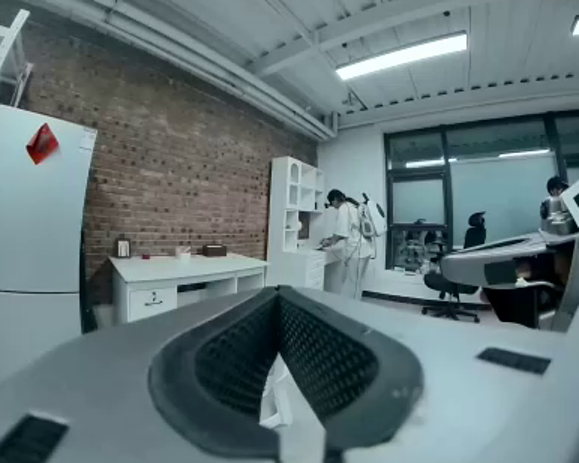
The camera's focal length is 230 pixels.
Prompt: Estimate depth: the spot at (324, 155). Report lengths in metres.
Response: About 3.6 m.

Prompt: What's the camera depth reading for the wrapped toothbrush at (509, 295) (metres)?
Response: Not in view.

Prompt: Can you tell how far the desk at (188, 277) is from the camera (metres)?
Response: About 1.4 m.

